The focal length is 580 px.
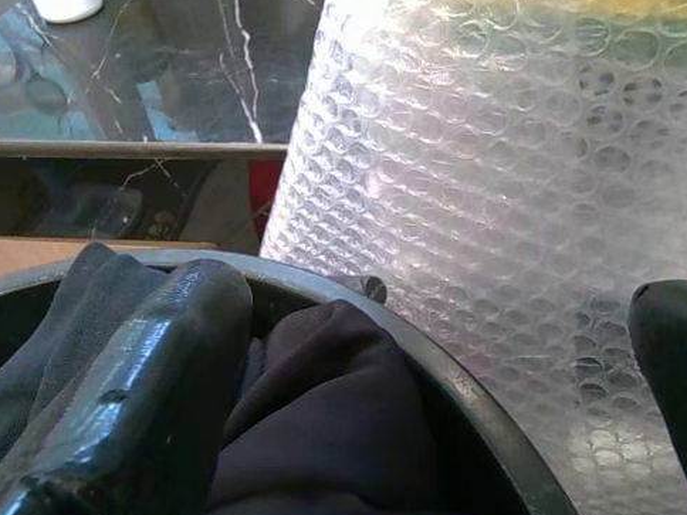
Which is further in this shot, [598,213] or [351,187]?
[351,187]

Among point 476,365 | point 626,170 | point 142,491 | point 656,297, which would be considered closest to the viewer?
point 142,491

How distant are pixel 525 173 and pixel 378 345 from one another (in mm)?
63

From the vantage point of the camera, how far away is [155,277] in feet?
0.613

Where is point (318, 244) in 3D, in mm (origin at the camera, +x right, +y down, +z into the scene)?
(-9, -5, 229)

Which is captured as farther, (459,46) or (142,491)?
(459,46)

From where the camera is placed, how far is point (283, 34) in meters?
0.506

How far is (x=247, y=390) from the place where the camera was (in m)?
0.177

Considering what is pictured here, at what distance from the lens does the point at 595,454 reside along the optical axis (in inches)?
7.61

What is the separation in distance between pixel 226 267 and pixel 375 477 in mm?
73

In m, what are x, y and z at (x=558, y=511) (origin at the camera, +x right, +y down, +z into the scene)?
(0.053, 0.063, 0.140)

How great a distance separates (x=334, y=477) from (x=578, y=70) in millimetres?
111

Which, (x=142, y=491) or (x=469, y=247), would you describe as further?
(x=469, y=247)

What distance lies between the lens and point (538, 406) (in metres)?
0.188

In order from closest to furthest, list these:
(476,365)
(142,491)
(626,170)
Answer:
(142,491) → (626,170) → (476,365)

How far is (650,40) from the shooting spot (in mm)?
117

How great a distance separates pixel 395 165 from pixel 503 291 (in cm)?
5.0

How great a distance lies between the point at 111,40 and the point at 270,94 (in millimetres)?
200

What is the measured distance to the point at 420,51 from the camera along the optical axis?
15.2cm

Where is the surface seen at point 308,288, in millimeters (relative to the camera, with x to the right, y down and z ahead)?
(-12, 11, 200)

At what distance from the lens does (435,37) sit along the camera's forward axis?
14.6cm

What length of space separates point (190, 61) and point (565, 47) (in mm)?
432

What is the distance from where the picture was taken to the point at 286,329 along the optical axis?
7.38 inches
